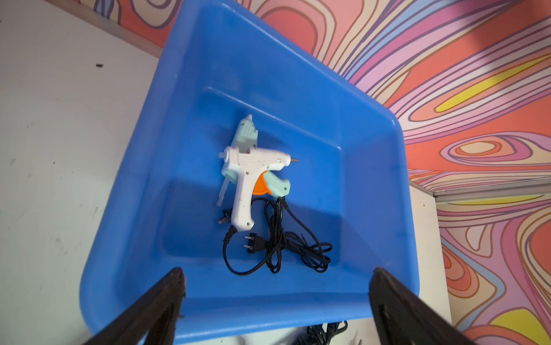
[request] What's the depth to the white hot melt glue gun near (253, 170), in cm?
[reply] 27.4 cm
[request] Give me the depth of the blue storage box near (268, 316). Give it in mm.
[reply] 169 mm
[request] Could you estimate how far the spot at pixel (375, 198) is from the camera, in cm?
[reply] 36.9 cm
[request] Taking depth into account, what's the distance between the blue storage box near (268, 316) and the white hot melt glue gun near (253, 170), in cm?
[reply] 16.1 cm
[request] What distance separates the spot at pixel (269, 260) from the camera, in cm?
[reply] 28.6 cm
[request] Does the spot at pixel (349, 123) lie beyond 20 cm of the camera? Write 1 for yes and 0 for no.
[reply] 1
